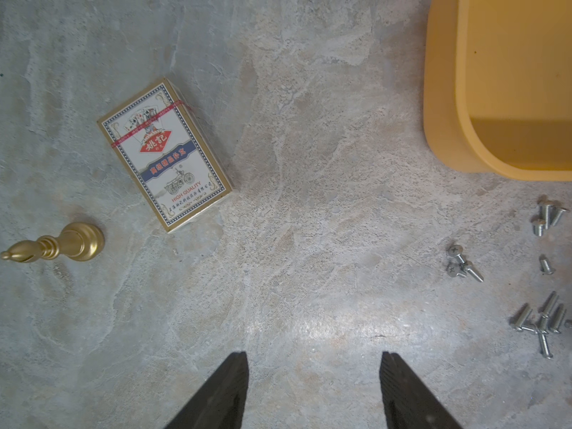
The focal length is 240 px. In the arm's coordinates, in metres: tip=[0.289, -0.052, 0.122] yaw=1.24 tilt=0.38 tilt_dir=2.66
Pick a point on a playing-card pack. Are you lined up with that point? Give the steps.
Playing-card pack: at (164, 154)
Going straight down, the gripper lands at: (310, 273)
Gap right in the picture ≈ -0.103 m
Gap up in the picture ≈ 0.088 m
Picture right, in the arm's axes = (cos(yaw), sin(yaw)) = (cos(1.24), sin(1.24)) = (0.325, 0.946)
Picture up, in the arm's axes = (-sin(yaw), cos(yaw)) = (-0.946, 0.325)
Move = gap right × picture right + gap up × picture up = -0.103 × (0.325, 0.946) + 0.088 × (-0.946, 0.325) = (-0.117, -0.069) m
Goal = tip + move = (0.289, -0.052) + (-0.117, -0.069) = (0.172, -0.121) m
Length of the move = √((-0.117)² + (-0.069)²) = 0.136 m
Lined up (within 0.02 m)? 0.136 ≥ 0.02, so no
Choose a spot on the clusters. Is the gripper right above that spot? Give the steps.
Clusters: at (540, 323)
Going straight down, the gripper lands at: (310, 273)
Gap right in the picture ≈ 0.208 m
Gap up in the picture ≈ -0.046 m
Picture right, in the arm's axes = (cos(yaw), sin(yaw)) = (cos(1.24), sin(1.24)) = (0.325, 0.946)
Picture up, in the arm's axes = (-sin(yaw), cos(yaw)) = (-0.946, 0.325)
Move = gap right × picture right + gap up × picture up = 0.208 × (0.325, 0.946) + (-0.046) × (-0.946, 0.325) = (0.111, 0.182) m
Goal = tip + move = (0.289, -0.052) + (0.111, 0.182) = (0.400, 0.130) m
Length of the move = √(0.111² + 0.182²) = 0.213 m
Lined up (within 0.02 m)? 0.213 ≥ 0.02, so no
